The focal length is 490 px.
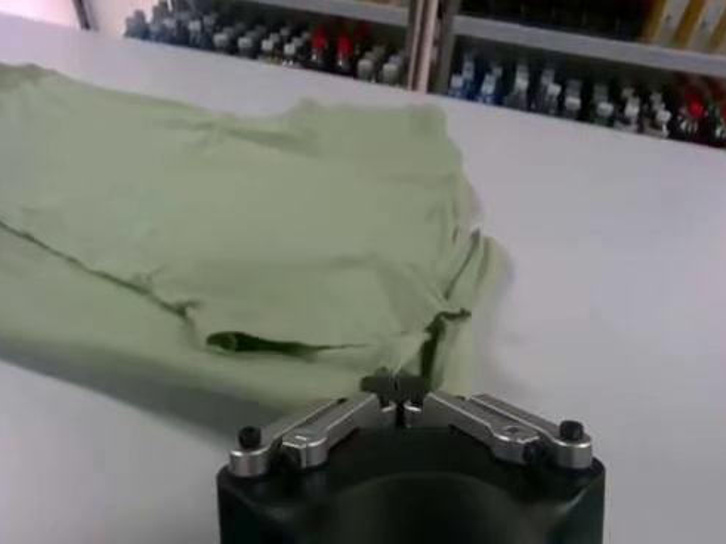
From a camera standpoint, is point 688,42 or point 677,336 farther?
point 688,42

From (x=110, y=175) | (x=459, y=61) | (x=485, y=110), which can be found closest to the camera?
(x=110, y=175)

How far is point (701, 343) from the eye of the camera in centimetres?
32.9

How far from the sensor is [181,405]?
0.902ft

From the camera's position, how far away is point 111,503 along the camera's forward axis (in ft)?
0.770

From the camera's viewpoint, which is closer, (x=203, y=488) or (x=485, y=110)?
(x=203, y=488)

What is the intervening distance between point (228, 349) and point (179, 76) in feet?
1.444

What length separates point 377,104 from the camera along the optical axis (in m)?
0.583

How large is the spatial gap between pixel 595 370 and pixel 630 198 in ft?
0.767

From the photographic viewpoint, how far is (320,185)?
43.7 cm

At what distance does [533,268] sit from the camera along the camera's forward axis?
0.379 metres

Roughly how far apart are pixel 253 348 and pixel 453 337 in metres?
0.124

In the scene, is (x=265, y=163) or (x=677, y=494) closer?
(x=677, y=494)

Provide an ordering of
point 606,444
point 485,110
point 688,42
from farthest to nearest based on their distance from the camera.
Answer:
point 688,42 > point 485,110 > point 606,444

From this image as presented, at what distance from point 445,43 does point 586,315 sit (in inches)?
41.10

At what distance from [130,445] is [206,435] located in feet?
0.123

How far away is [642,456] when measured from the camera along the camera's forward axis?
26.4 cm

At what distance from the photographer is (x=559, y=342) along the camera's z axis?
1.062ft

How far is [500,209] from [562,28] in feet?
3.025

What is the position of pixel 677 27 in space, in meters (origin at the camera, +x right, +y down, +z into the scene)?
(0.703, -0.546, 1.063)

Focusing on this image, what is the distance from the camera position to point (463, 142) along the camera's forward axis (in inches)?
20.66

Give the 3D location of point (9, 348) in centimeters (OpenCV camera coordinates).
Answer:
(-21.0, 4.5, 29.8)

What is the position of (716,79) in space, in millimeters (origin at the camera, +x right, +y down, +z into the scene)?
(939, -513, 1260)
